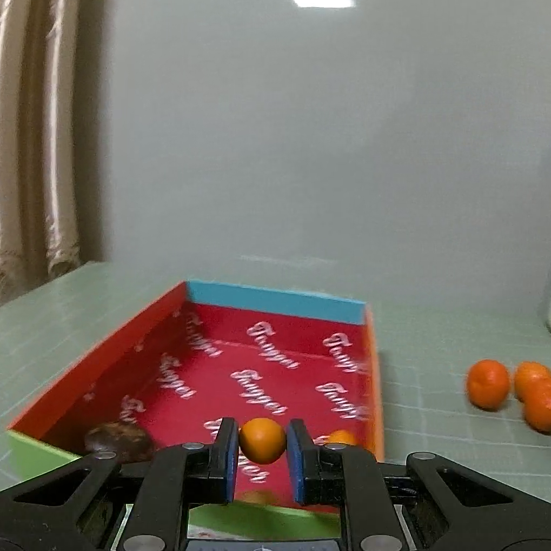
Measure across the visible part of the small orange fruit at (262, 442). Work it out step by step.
Physical size ≈ 1.6 cm
Edge pixels: (262, 418), (262, 464)
Apparent size = 464 − 418 = 46 px
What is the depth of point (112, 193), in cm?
64.7
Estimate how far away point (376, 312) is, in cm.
47.5
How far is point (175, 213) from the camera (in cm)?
62.7
